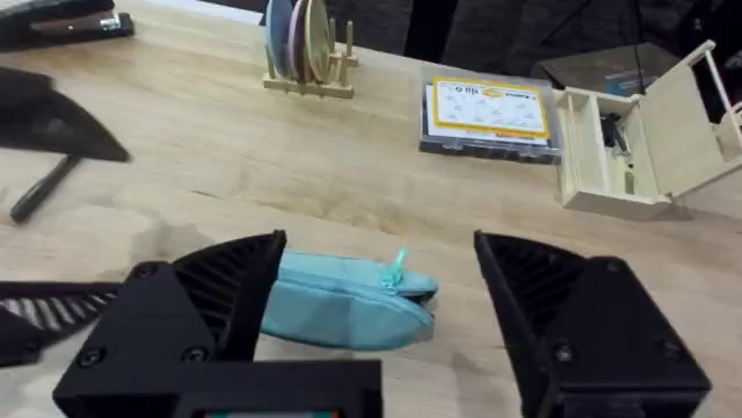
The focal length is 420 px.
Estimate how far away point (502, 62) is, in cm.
203.4
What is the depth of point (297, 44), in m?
0.539
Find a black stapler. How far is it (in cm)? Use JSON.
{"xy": [64, 22], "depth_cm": 59.9}
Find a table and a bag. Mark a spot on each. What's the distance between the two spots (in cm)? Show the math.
Table: pixel (291, 174), depth ≈ 54.1 cm
Bag: pixel (337, 303), depth ≈ 38.2 cm
Difference in the image plane ≈ 14.6 cm
Depth difference = 54.1 - 38.2 = 15.9 cm
Total distance = √(difference in the image plane² + depth difference²) = √(14.6² + 15.9²) = 21.6 cm
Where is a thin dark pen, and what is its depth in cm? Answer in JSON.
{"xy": [45, 188], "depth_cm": 48.9}
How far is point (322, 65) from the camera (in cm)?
58.0
